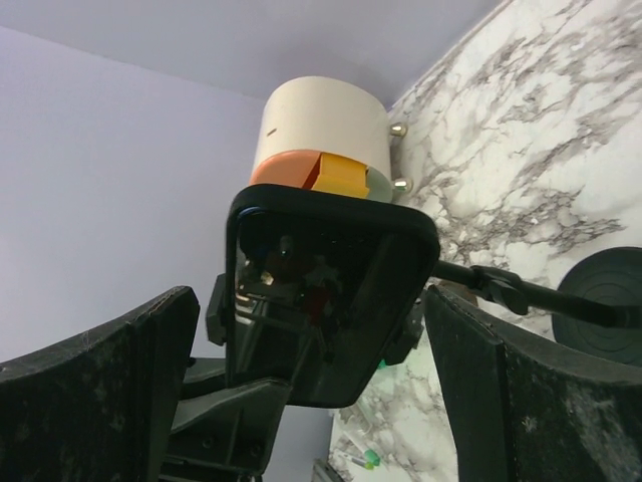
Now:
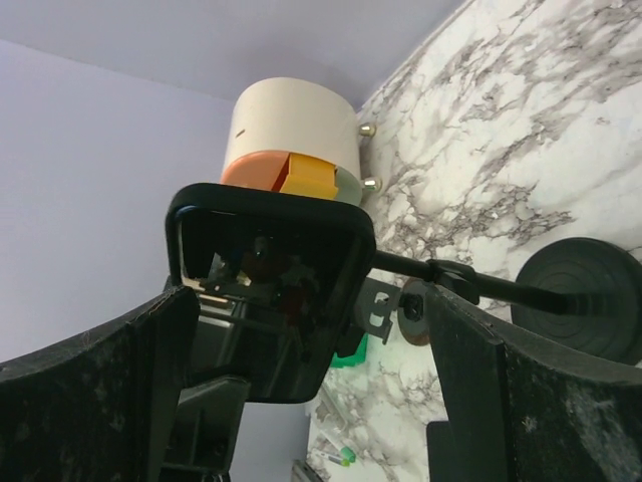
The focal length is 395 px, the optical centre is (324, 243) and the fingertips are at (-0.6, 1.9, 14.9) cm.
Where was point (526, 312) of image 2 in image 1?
[568, 323]
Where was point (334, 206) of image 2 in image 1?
[392, 209]
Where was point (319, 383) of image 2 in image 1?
[361, 388]
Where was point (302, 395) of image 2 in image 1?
[339, 399]
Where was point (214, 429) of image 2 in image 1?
[251, 430]
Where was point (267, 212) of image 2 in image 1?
[328, 214]
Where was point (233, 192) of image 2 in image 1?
[294, 193]
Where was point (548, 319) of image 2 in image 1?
[594, 332]
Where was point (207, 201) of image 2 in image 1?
[270, 202]
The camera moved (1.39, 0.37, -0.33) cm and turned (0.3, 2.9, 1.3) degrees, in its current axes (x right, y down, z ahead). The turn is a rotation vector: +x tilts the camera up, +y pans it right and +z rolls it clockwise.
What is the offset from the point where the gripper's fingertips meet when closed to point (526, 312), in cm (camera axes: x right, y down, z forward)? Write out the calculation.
Same point in image 1: (568, 323)
Lens distortion: small, but the parallax is too slight for a reliable depth
Depth by eye ~ 33.6 cm
Right of the camera ~ 17.4 cm
Down from the camera ~ 5.9 cm
From the fingertips = (right, down, depth) - fingertips = (17.4, 5.9, 33.6) - (-0.6, 1.9, 14.9) = (18.0, 4.0, 18.7) cm
Would closing now pinch that exact spot? no
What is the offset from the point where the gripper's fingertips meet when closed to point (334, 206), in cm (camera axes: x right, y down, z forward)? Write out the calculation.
Same point in image 1: (392, 209)
Lens distortion: small
With the camera's turn undone = (392, 209) rotated by (-0.3, -2.9, -1.3) degrees = (371, 210)
Disparity in x = 371 - 334 = 37 px
Pixels from centre = 371 - 324 = 47 px
Depth = (focal length * move right - pixels from centre * move ahead) / disparity = (395 * 1.39 - 47 * (-0.33)) / 37 = (549.05 - (-15.51)) / 37 = 564.56 / 37 = 15.3 cm
Right of the camera = (x - centre x) * depth / focal length = (334 - 324) * 15.3 / 395 = 0.4 cm
Down from the camera = (y - centre y) * depth / focal length = (206 - 243) * 15.3 / 395 = -1.4 cm
From the fingertips = (right, down, depth) - fingertips = (0.4, -1.4, 15.3) - (-0.6, 1.9, 14.9) = (1.0, -3.3, 0.4) cm
Would closing now pinch that exact spot? no
